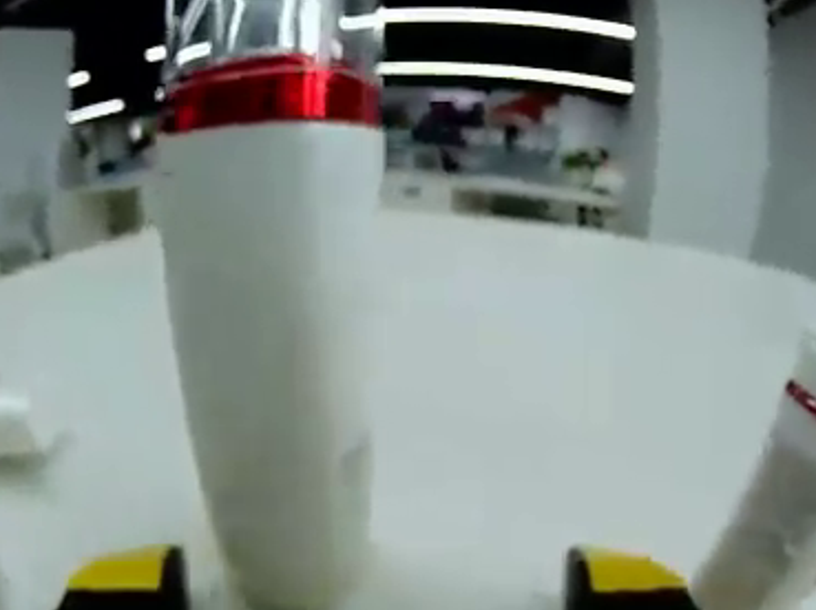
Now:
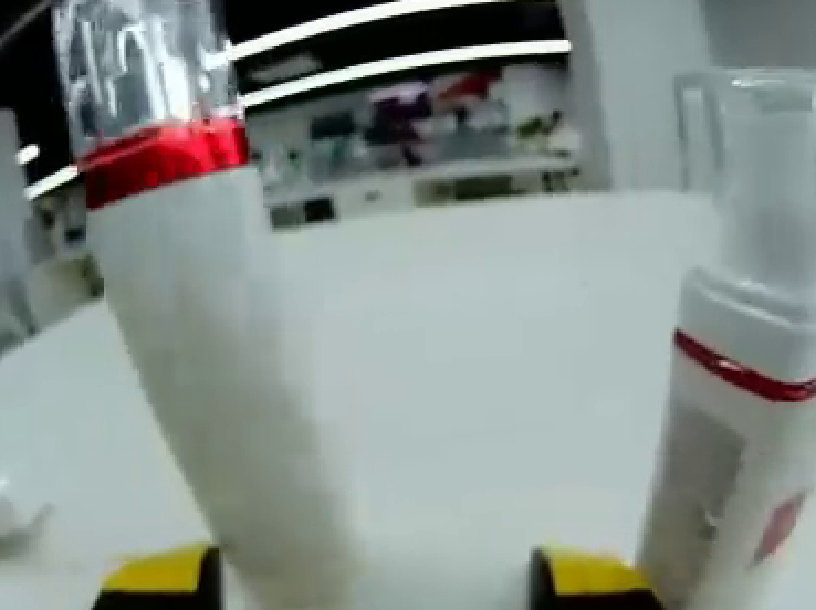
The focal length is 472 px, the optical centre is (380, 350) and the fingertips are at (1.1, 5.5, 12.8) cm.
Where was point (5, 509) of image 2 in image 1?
[21, 428]
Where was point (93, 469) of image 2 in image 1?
[122, 405]
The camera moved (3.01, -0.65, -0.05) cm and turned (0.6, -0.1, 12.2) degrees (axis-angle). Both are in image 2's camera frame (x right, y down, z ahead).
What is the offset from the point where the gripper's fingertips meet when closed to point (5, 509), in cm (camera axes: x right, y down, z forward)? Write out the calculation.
Same point in image 1: (21, 428)
Lens distortion: too large to triangulate
Depth by eye ≈ 15.0 cm
Right of the camera ≈ -16.5 cm
Down from the camera ≈ 7.0 cm
Offset = (right, down, depth) − fingertips = (-16.5, 7.0, 15.0) − (1.1, 5.5, 12.8) = (-17.6, 1.5, 2.2) cm
Between the fingers? no
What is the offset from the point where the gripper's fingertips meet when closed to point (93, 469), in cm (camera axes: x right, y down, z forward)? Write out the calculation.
Same point in image 1: (122, 405)
Lens distortion: too large to triangulate
Depth by eye ≈ 21.1 cm
Right of the camera ≈ -15.2 cm
Down from the camera ≈ 6.3 cm
Offset = (right, down, depth) − fingertips = (-15.2, 6.3, 21.1) − (1.1, 5.5, 12.8) = (-16.3, 0.8, 8.3) cm
Between the fingers? no
